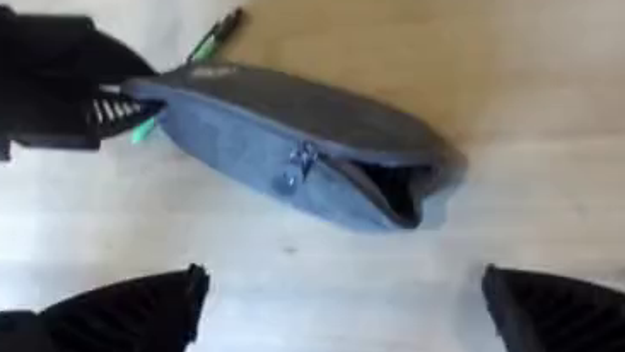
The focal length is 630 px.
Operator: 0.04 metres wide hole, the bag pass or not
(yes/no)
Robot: no
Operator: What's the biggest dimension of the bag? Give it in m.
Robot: Maybe 0.216 metres.
